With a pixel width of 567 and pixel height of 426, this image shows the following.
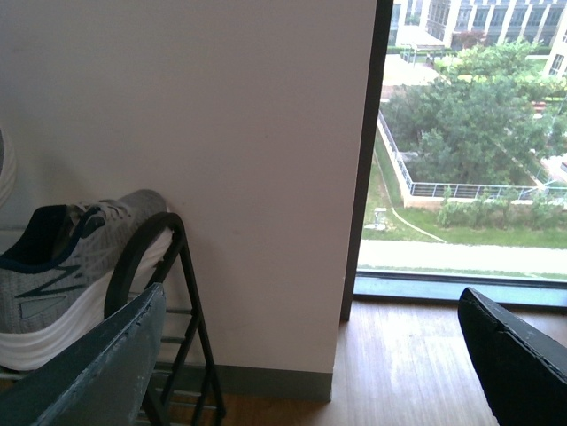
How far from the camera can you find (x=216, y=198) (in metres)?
0.52

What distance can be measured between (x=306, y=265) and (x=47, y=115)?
42.7 cm

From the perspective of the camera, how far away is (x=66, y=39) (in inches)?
16.42

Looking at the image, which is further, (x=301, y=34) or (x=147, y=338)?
(x=301, y=34)

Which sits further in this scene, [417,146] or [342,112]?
[417,146]

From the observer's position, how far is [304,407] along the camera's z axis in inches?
32.71

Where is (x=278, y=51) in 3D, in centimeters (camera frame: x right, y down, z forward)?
(-0.6, -19.3, 40.8)

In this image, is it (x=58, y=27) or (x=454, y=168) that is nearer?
(x=58, y=27)

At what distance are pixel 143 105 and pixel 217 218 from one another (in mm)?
187

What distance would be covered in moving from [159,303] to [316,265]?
0.49m

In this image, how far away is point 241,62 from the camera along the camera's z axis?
41.8 centimetres

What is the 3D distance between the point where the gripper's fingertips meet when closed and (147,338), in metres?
0.04

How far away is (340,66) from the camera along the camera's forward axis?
41.3cm

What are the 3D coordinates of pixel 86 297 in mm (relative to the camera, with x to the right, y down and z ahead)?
(-184, 75, 326)

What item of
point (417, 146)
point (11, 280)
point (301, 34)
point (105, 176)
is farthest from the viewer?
point (417, 146)

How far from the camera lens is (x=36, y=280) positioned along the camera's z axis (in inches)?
11.56

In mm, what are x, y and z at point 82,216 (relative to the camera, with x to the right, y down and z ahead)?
(-191, 0, 333)

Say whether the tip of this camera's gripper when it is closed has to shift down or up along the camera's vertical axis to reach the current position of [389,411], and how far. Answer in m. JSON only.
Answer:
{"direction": "down", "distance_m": 0.433}

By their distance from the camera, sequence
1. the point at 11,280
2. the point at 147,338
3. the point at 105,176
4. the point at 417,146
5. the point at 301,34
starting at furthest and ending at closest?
the point at 417,146 → the point at 105,176 → the point at 301,34 → the point at 11,280 → the point at 147,338

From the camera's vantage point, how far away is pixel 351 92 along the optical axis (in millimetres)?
428

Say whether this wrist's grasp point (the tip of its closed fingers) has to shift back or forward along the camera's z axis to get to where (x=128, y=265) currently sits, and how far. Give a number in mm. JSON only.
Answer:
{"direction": "forward", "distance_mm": 242}

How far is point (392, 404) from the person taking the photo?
0.84 m

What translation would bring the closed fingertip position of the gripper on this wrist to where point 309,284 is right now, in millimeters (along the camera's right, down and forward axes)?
(36, 91, 498)

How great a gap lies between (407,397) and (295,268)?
1.745ft

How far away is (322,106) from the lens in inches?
17.32

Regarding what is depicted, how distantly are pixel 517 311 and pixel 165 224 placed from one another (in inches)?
45.93

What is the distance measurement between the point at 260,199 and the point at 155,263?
6.61 inches
